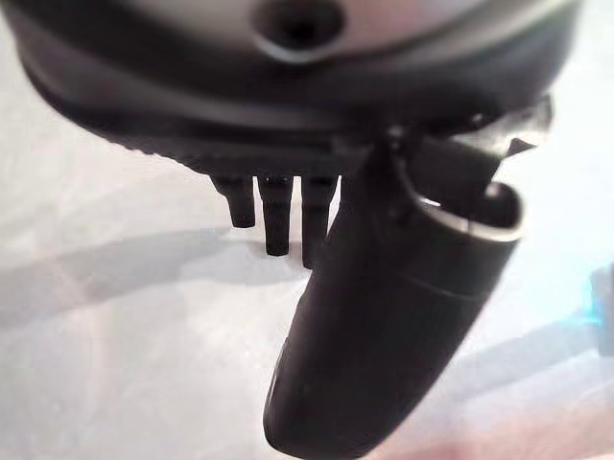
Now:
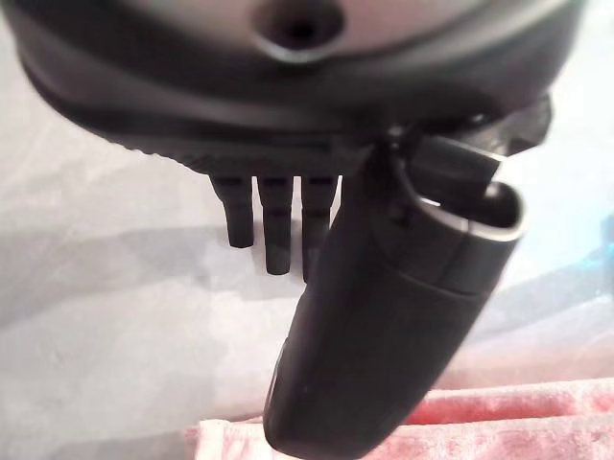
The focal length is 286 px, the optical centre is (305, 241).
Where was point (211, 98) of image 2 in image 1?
on the gripper
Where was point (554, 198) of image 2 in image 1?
[537, 260]
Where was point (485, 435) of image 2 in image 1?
out of view
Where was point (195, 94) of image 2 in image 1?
on the gripper
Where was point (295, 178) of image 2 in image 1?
on the gripper
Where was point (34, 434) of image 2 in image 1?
out of view
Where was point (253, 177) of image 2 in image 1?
on the gripper
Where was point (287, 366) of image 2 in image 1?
on the gripper
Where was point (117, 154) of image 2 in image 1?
on the gripper
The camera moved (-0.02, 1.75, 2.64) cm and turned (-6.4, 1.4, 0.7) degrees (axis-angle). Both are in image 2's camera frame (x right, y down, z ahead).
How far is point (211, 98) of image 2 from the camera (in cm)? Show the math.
In image 1: it moves with the camera, so can't triangulate
Depth by eye ≈ 4.8 cm
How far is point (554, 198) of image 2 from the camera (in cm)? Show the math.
In image 1: (537, 260)
Lens distortion: small
With the camera's turn undone = (537, 260) rotated by (6.4, -1.4, -0.7) degrees = (526, 225)
Disparity in x = 526 - 554 = -28 px
Pixels from centre = 526 - 305 = 221 px
Depth = (focal length · move right - pixels from centre · move ahead) / disparity = (286 · (-0.02) - 221 · 2.64) / (-28) = (-5.72 - 583.44) / (-28) = -589.16 / (-28) = 21.0 cm
